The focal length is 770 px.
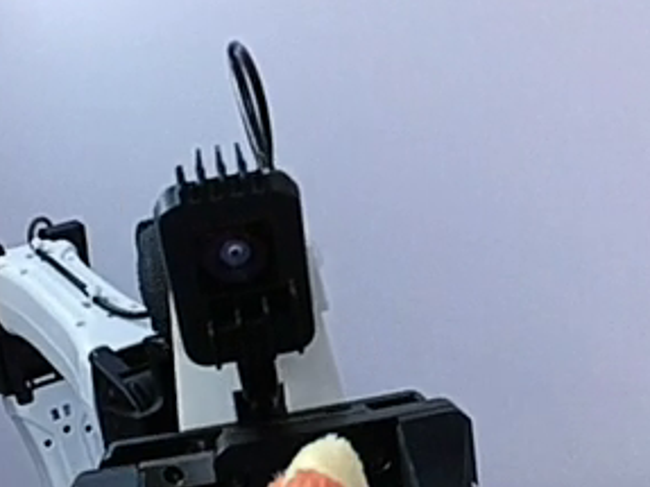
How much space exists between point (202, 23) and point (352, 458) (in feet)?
2.261

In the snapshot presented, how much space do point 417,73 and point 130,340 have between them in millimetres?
469

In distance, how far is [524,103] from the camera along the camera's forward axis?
76.1 centimetres

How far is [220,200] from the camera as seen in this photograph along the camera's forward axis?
0.186 m

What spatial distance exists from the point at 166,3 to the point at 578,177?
0.454 meters

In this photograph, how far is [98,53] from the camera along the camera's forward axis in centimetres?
73.7

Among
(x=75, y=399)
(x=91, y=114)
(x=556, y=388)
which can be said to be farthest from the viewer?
(x=556, y=388)

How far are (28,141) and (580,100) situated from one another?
1.861ft

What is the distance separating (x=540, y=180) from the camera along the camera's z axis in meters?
0.771

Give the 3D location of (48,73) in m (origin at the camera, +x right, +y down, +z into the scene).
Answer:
(-0.278, -0.174, 0.737)

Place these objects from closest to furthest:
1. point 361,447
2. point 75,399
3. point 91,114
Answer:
point 361,447 → point 75,399 → point 91,114

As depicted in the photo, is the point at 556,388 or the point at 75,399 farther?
the point at 556,388

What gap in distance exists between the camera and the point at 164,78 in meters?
0.743

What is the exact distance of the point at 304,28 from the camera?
744 mm

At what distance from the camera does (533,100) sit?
761 mm

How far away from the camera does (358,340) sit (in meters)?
0.782

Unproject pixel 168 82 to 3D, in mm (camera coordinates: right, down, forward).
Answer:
(-153, -160, 744)

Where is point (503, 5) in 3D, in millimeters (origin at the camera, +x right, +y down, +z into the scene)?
(182, -242, 749)

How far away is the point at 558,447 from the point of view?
806 millimetres

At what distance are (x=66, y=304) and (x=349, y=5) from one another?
449 millimetres

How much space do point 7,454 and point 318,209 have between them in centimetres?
43.4

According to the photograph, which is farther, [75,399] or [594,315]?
[594,315]

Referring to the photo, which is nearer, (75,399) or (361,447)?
(361,447)
